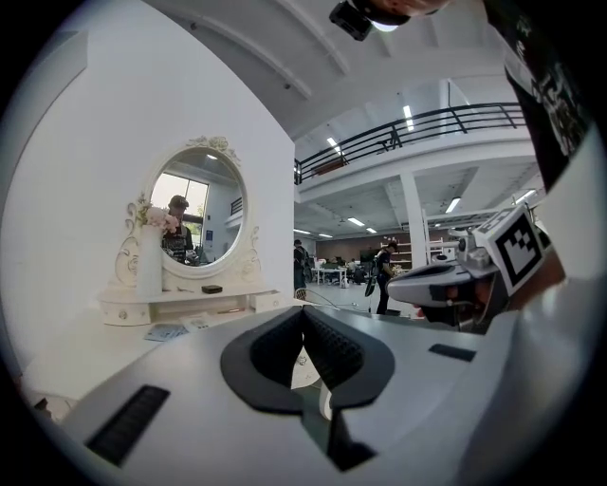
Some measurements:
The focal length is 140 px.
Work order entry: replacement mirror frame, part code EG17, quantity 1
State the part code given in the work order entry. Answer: The part code is EG17.
Is the point at 390,130 nearer to the camera than the drawer @ 271,301, or the other way round? Answer: drawer @ 271,301
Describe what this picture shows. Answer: A fisheye view over a gripper with black jaws shows a white dressing table with an ornate mirror and a vase of flowers, with people and a railed upper level in a large white room behind.
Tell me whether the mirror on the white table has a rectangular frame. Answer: No, it's oval.
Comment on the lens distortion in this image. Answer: The image has strong fisheye distortion, with curved lines and dark corners.
What is the depth value of the dressing table @ 180,305 in centimetres? Answer: 43.8
